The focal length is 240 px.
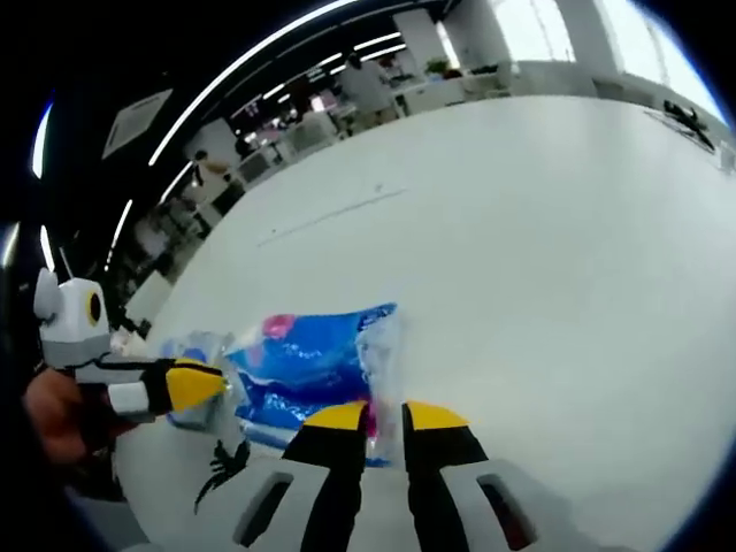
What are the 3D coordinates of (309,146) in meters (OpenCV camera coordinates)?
(-0.704, -1.438, 2.154)

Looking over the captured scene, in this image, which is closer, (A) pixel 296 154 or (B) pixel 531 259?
(B) pixel 531 259

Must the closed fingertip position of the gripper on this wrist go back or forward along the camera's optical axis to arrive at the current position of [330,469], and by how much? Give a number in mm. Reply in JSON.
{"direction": "back", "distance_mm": 72}

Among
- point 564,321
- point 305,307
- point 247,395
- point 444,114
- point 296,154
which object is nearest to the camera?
point 564,321

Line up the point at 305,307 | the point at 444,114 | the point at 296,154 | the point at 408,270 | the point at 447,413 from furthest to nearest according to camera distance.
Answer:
the point at 296,154 → the point at 444,114 → the point at 305,307 → the point at 408,270 → the point at 447,413

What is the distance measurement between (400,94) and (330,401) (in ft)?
9.94

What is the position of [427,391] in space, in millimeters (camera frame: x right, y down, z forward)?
(29, 62, 132)

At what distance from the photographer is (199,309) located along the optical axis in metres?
0.35

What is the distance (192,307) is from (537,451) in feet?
1.74

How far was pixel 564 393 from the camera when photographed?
0.310ft

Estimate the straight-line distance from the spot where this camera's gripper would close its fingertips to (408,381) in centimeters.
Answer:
1.6

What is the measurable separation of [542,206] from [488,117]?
1.322 feet

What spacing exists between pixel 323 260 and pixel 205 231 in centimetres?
398.8

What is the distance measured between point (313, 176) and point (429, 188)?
384mm

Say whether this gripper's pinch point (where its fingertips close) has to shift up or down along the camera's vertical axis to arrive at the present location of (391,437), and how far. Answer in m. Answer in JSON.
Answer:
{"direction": "down", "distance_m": 0.030}

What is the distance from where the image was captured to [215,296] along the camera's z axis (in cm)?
34.9

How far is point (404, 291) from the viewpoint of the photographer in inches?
7.52

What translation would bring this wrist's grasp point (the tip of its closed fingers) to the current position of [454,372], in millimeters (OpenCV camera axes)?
(34, -4, 6)

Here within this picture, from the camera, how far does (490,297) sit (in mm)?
156

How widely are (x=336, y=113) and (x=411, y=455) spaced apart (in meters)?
2.97

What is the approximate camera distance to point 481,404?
0.375 feet

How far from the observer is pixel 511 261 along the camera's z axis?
0.17m

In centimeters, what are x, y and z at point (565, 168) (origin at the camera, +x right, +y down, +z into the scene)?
(23.4, -14.7, 21.2)

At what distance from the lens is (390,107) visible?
6.845ft

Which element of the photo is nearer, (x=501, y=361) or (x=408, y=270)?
(x=501, y=361)

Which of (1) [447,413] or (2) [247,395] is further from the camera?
(2) [247,395]

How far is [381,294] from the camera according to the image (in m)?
0.20
